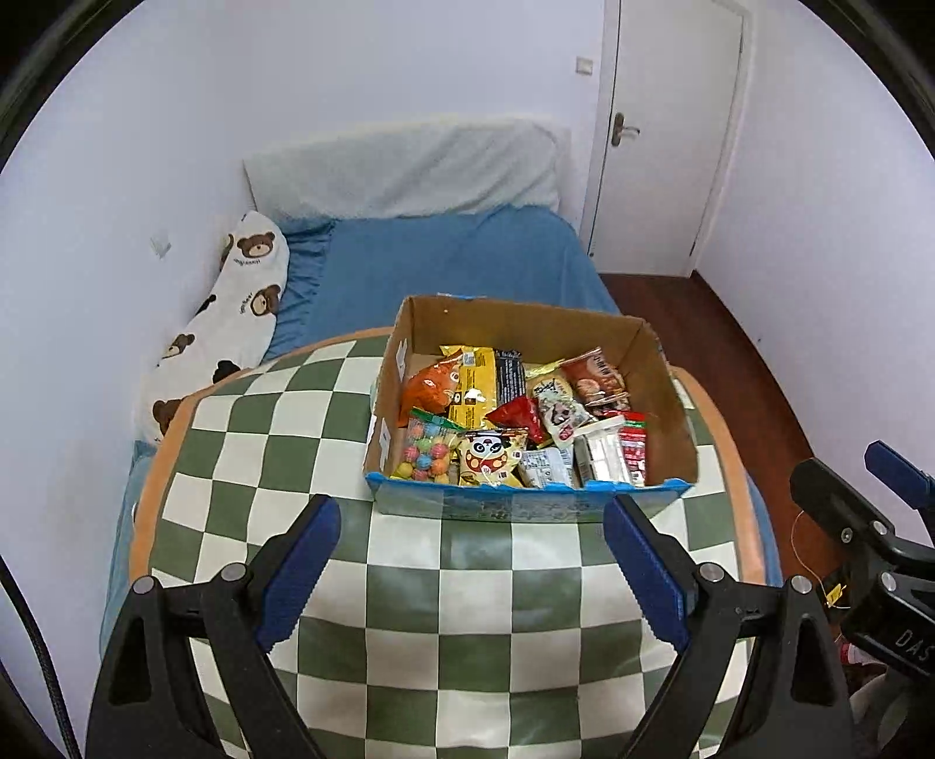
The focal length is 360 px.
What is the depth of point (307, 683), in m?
0.262
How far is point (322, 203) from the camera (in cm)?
149.1
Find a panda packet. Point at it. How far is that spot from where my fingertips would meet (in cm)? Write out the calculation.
Where the fingertips would meet: pixel (466, 492), depth ≈ 13.1 cm
Panda packet: pixel (488, 454), depth ≈ 38.3 cm
Forward = object depth - fingertip depth = 38.3 - 13.1 = 25.2 cm
Right of the fingertips ≈ 2.3 cm
Down from the fingertips ≈ 2.6 cm
Total distance = √(forward² + right² + down²) = √(25.2² + 2.3² + 2.6²) = 25.4 cm
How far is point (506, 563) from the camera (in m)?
0.357
